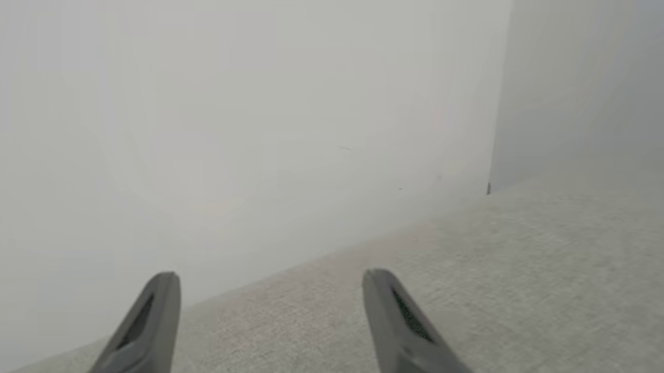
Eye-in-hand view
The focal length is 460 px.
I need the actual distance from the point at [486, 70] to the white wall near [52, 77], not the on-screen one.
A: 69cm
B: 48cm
B
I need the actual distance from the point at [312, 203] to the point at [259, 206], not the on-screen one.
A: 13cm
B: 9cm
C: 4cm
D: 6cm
D
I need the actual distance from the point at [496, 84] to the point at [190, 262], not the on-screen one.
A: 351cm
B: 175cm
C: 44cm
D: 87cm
C
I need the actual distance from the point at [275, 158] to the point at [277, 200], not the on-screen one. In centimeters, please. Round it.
4cm
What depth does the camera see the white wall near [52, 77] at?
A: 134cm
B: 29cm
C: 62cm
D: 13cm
B
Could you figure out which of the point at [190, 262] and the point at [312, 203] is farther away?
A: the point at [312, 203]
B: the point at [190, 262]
A
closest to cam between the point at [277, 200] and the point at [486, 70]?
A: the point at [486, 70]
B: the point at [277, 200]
B
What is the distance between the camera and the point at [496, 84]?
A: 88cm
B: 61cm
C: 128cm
B
